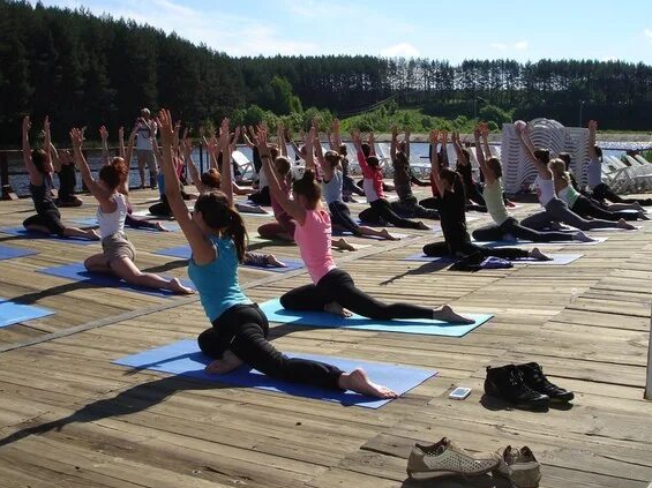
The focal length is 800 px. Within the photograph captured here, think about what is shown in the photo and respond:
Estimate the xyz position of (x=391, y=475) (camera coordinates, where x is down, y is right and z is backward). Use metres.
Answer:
(0.89, 0.25, -3.09)

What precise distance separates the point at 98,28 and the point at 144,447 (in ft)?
220

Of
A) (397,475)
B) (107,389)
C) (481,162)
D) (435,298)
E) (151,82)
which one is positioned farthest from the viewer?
(151,82)

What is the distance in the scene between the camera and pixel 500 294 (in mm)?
6683

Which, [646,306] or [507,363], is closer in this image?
[507,363]

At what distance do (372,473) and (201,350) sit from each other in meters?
2.20

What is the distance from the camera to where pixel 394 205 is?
12.7 metres

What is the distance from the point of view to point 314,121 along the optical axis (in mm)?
9498

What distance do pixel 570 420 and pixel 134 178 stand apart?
19.5m

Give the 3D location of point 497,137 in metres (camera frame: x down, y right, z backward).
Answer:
(-8.97, 14.52, -67.87)

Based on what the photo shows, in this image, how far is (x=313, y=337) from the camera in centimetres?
553

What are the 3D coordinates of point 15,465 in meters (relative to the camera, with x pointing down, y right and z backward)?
(0.92, -1.29, -3.35)

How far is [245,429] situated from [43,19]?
6045cm

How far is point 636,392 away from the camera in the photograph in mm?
3925

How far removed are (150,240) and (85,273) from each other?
7.41 feet

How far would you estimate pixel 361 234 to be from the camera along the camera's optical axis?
10.8m

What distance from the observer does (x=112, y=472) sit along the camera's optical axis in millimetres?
3233

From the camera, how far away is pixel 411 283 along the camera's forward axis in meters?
7.50

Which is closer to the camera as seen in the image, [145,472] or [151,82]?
[145,472]

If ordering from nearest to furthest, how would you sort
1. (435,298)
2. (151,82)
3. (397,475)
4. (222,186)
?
(397,475)
(222,186)
(435,298)
(151,82)

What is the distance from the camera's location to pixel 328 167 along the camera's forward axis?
10.5 m

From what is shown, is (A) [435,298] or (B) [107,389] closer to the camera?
(B) [107,389]
